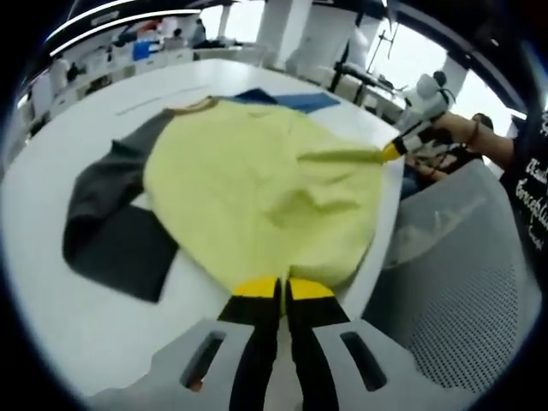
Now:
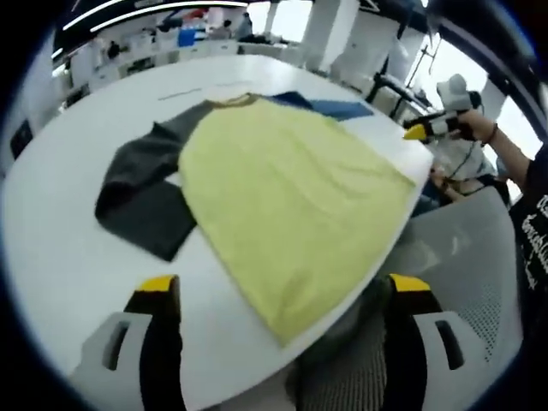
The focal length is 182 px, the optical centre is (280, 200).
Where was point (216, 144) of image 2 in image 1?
[181, 153]
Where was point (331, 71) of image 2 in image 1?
[288, 67]
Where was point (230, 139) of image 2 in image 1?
[196, 146]
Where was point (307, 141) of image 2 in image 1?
[279, 137]
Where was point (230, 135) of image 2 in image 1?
[196, 142]
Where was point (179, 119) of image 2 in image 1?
[139, 133]
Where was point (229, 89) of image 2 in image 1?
[189, 95]
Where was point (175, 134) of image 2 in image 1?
[137, 150]
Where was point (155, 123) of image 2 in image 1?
[114, 142]
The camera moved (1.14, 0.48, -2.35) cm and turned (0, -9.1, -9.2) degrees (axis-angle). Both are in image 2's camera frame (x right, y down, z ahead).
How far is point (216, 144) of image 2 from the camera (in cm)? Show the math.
In image 1: (181, 153)
Lens distortion: too large to triangulate
Depth by eye: about 25.5 cm
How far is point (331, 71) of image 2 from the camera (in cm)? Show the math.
In image 1: (288, 67)
Lens distortion: too large to triangulate
Depth by eye: about 322.4 cm
